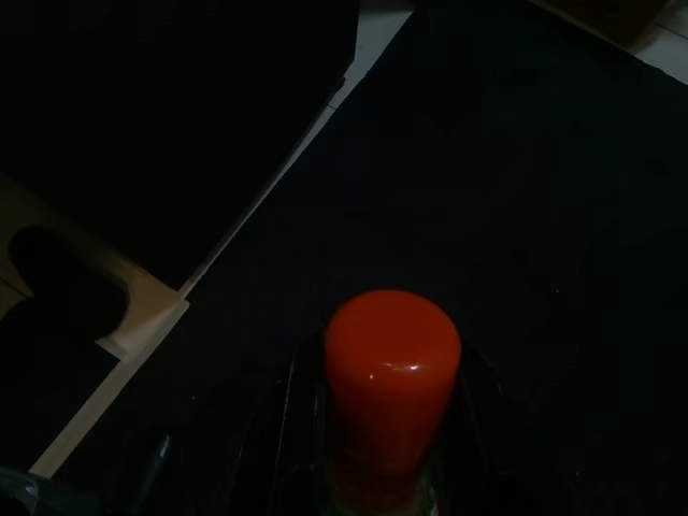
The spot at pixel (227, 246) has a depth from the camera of 0.65 m.
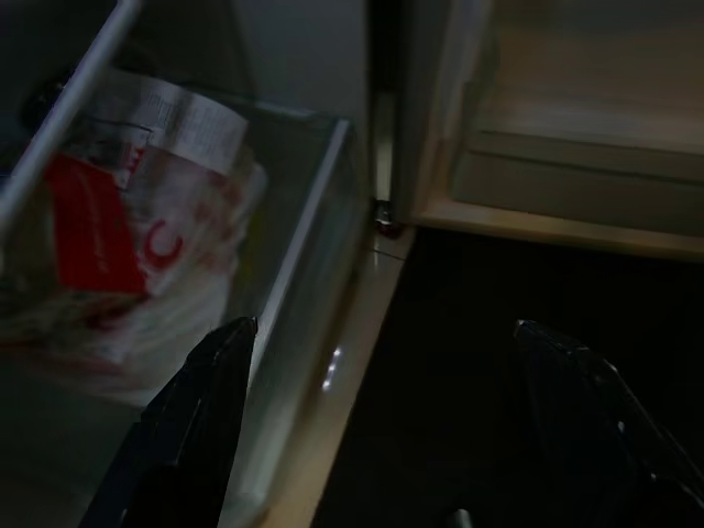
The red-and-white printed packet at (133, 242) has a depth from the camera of 0.29 m.
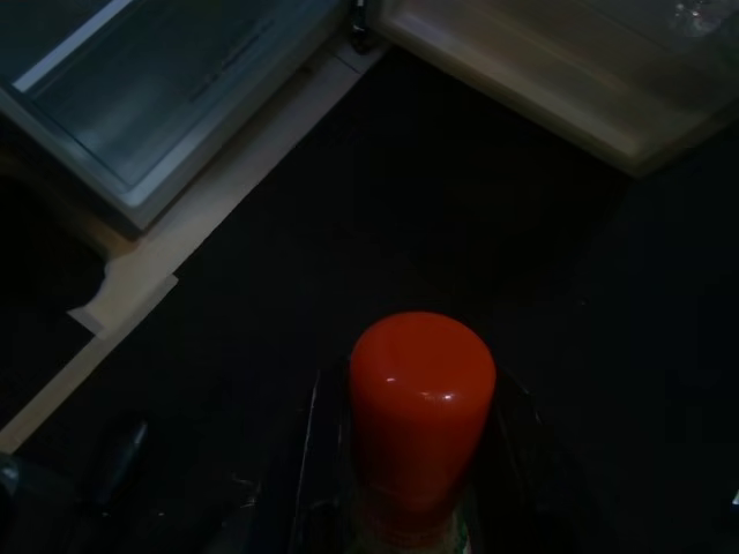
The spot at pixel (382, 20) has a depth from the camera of 0.61 m.
